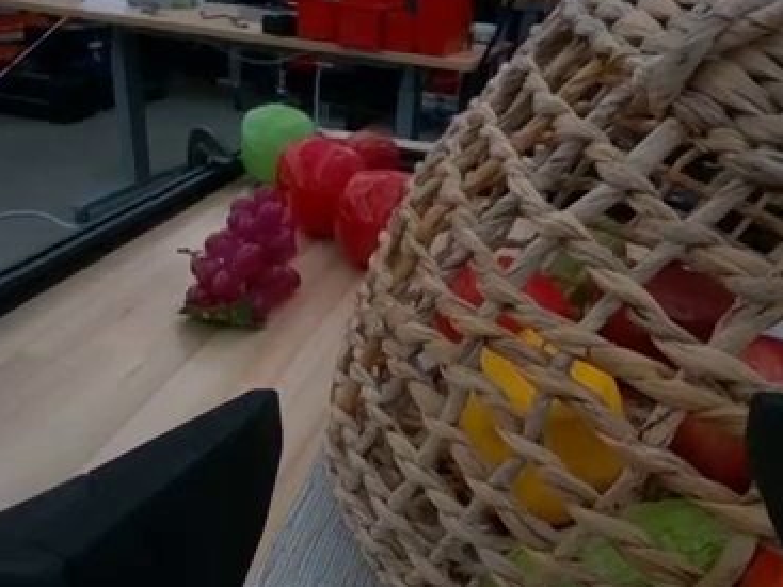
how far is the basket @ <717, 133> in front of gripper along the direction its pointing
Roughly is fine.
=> About 5 cm along the axis.
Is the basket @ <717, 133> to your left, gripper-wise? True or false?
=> false
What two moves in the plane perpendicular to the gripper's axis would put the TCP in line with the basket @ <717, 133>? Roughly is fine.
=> Move 4 cm to the right and 4 cm up.
